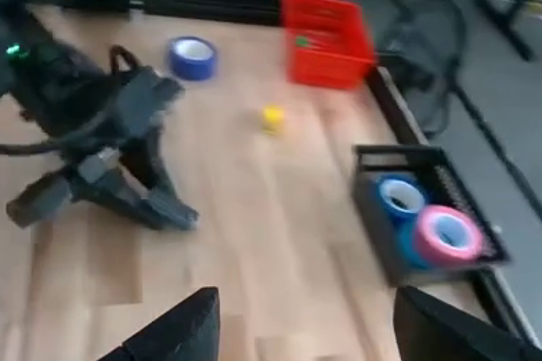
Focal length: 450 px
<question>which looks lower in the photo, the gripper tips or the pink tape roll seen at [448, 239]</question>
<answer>The gripper tips.</answer>
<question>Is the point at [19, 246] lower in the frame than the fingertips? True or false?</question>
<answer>False.</answer>
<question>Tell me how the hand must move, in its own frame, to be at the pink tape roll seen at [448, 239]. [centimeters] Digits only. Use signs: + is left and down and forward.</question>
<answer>-16.2, 10.9, 30.7</answer>
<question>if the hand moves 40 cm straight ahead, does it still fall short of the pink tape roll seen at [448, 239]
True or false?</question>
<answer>False.</answer>
